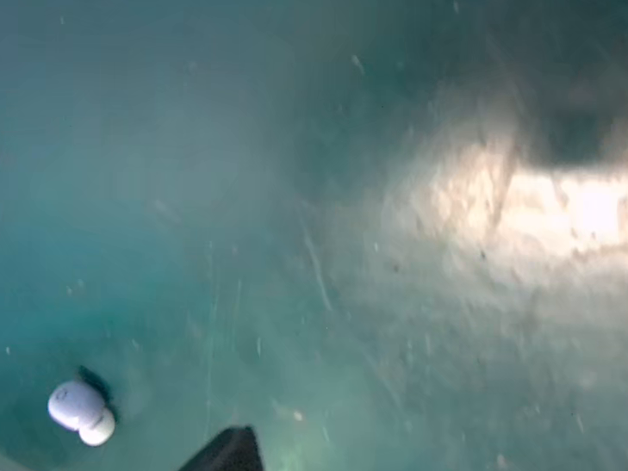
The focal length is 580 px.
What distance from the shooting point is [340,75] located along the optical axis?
138 millimetres

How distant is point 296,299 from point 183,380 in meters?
0.09

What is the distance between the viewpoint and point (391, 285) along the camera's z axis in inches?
6.21

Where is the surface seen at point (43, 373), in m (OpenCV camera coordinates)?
(-0.114, 0.055, 0.344)

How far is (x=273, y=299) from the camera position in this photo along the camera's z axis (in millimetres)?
196

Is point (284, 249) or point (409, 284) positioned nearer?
point (409, 284)

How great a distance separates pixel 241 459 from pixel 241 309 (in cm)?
10.3

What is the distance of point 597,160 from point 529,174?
0.02 metres

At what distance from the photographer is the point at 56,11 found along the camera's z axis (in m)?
0.20

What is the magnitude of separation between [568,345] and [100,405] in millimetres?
229

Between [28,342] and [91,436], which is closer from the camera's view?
[91,436]

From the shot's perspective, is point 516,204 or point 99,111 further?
point 99,111

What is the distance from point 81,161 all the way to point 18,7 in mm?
49

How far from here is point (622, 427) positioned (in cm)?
12.8

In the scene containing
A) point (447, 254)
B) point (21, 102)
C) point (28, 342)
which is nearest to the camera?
point (447, 254)

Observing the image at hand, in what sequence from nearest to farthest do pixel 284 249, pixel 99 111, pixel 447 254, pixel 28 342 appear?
pixel 447 254, pixel 284 249, pixel 99 111, pixel 28 342

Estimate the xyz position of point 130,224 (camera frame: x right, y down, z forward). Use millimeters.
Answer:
(-56, -6, 230)

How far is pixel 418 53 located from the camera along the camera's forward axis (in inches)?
4.71

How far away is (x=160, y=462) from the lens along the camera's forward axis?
0.30 metres

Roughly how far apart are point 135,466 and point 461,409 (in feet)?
0.66

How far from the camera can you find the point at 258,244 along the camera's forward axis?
0.617 feet

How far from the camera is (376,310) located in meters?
0.17

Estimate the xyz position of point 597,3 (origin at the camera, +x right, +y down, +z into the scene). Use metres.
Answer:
(0.048, -0.037, 0.089)
